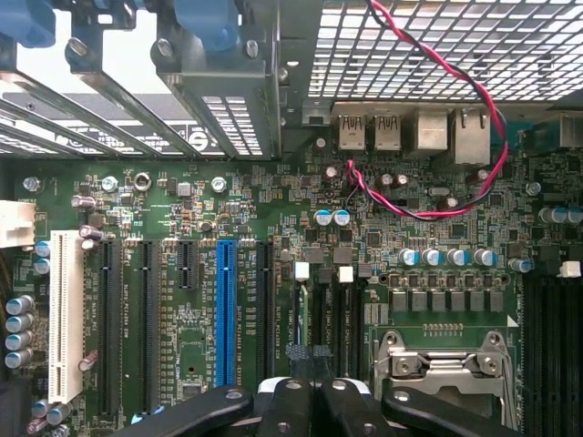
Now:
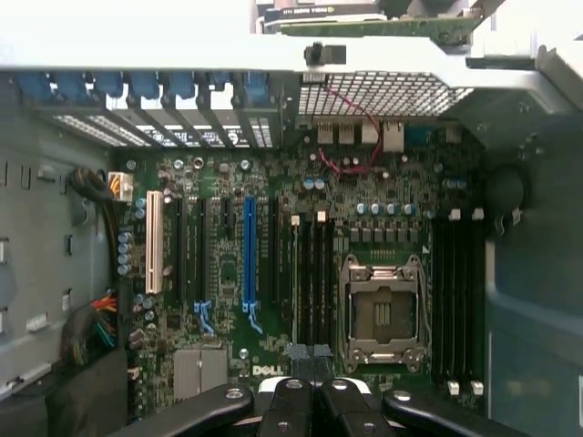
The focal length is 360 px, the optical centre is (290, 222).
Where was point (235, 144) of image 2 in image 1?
[201, 150]
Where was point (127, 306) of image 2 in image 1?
[21, 421]
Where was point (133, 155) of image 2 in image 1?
[37, 168]
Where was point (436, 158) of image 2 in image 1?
[530, 173]
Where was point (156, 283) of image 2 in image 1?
[66, 385]
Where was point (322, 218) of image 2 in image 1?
[348, 278]
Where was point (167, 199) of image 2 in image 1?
[87, 243]
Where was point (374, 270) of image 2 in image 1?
[432, 359]
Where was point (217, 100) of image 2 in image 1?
[119, 52]
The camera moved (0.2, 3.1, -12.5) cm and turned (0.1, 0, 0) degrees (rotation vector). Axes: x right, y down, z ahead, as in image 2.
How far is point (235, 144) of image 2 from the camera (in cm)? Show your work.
Same point in image 1: (201, 150)
Lens distortion: small
Without the rotation = (201, 150) rotated by (-0.1, 0, 0) degrees = (201, 151)
Parallax in x = 201 − 235 = -34 px
Pixels from centre = 201 − 290 = -89 px
Depth = (focal length × move right − pixels from centre × move ahead) ÷ parallax = (360 × 0.2 − (-89) × (-12.5)) ÷ (-34) = (72 − 1112.5) ÷ (-34) = -1040.5 ÷ (-34) = 30.6 cm
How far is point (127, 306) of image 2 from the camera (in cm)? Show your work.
Same point in image 1: (21, 421)
Lens distortion: small
Without the rotation = (21, 421) rotated by (-0.1, 0, 0) degrees = (21, 422)
Parallax in y = 422 − 306 = 116 px
Pixels from centre = 422 − 222 = 200 px
Depth = (focal length × move down − pixels from centre × move ahead) ÷ parallax = (360 × 3.1 − 200 × (-12.5)) ÷ 116 = (1116 − (-2500)) ÷ 116 = 3616 ÷ 116 = 31.2 cm
